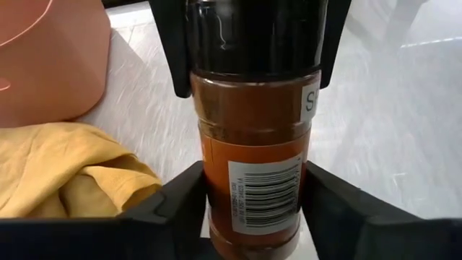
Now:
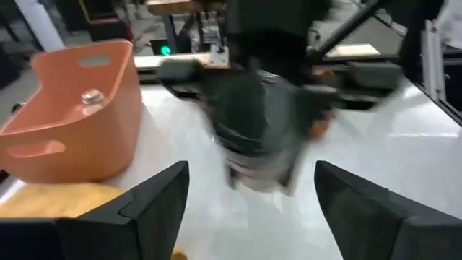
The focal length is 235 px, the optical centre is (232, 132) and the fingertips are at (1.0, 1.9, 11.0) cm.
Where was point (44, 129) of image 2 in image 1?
out of view
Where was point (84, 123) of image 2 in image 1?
[18, 46]
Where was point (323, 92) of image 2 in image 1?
out of view
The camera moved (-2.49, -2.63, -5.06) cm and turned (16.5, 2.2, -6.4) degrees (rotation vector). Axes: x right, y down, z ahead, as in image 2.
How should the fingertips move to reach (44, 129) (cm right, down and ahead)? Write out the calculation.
In image 1: out of view, so can't triangulate
Estimated depth ≈ 25.5 cm
Right of the camera ≈ -20.8 cm
Down from the camera ≈ -0.3 cm
Offset = (right, down, depth) - fingertips = (-20.8, -0.3, 25.5) - (1.0, 1.9, 11.0) = (-21.8, -2.2, 14.5) cm
If I closed now, would that point be between the fingertips? no
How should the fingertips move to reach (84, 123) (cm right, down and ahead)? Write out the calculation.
In image 1: (18, 46)
Lens distortion: small
With the camera's turn undone = (18, 46) rotated by (-16.5, -2.2, 6.4) degrees = (25, 93)
Shift in x = 25 - 84 = -59 px
Pixels from centre = 25 - 232 = -207 px
Depth = (focal length × move right - pixels from centre × move ahead) / shift = (235 × (-2.49) - (-207) × (-5.06)) / (-59) = (-585.15 - 1047.42) / (-59) = -1632.57 / (-59) = 27.7 cm
Right of the camera ≈ -17.6 cm
Down from the camera ≈ -1.0 cm
Offset = (right, down, depth) - fingertips = (-17.6, -1.0, 27.7) - (1.0, 1.9, 11.0) = (-18.6, -2.9, 16.7) cm
If I closed now, would that point be between the fingertips? no
